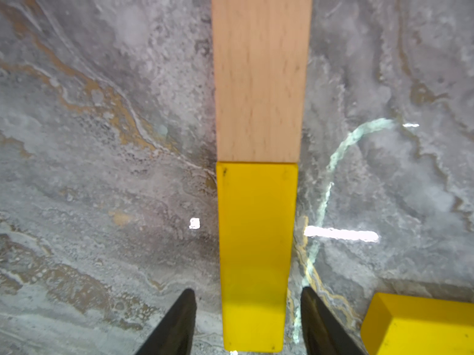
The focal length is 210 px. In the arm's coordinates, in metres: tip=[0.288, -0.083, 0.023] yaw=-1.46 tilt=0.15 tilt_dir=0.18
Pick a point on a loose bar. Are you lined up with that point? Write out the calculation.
Loose bar: pixel (453, 330)
Spot straight below the gripper: (248, 297)
Error right in the picture ≈ 0.094 m
Error up in the picture ≈ -0.015 m
Picture right, in the arm's axes = (cos(yaw), sin(yaw)) = (cos(-1.46), sin(-1.46)) = (0.111, -0.994)
Picture up, in the arm's axes = (-sin(yaw), cos(yaw)) = (0.994, 0.111)
Move = error right × picture right + error up × picture up = 0.094 × (0.111, -0.994) + (-0.015) × (0.994, 0.111) = (-0.004, -0.095) m
New position = tip + move = (0.288, -0.083) + (-0.004, -0.095) = (0.284, -0.178) m
Length of the move = √((-0.004)² + (-0.095)²) = 0.095 m
Lined up (within 0.02 m)? 0.095 ≥ 0.02, so no
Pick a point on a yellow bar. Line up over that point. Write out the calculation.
Yellow bar: pixel (255, 254)
Spot straight below the gripper: (248, 297)
Error right in the picture ≈ 0.003 m
Error up in the picture ≈ 0.024 m
Picture right, in the arm's axes = (cos(yaw), sin(yaw)) = (cos(-1.46), sin(-1.46)) = (0.111, -0.994)
Picture up, in the arm's axes = (-sin(yaw), cos(yaw)) = (0.994, 0.111)
Move = error right × picture right + error up × picture up = 0.003 × (0.111, -0.994) + 0.024 × (0.994, 0.111) = (0.024, 0.000) m
New position = tip + move = (0.288, -0.083) + (0.024, 0.000) = (0.312, -0.083) m
Length of the move = √(0.024² + 0.000²) = 0.024 m
Lined up to begin with (within 0.02 m)? 0.024 ≥ 0.02, so no
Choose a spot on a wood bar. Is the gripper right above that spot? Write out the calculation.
Wood bar: pixel (261, 79)
Spot straight below the gripper: (248, 297)
Error right in the picture ≈ 0.004 m
Error up in the picture ≈ 0.085 m
Picture right, in the arm's axes = (cos(yaw), sin(yaw)) = (cos(-1.46), sin(-1.46)) = (0.111, -0.994)
Picture up, in the arm's axes = (-sin(yaw), cos(yaw)) = (0.994, 0.111)
Move = error right × picture right + error up × picture up = 0.004 × (0.111, -0.994) + 0.085 × (0.994, 0.111) = (0.085, 0.005) m
New position = tip + move = (0.288, -0.083) + (0.085, 0.005) = (0.373, -0.078) m
Length of the move = √(0.085² + 0.005²) = 0.085 m
Lined up (within 0.02 m)? 0.085 ≥ 0.02, so no
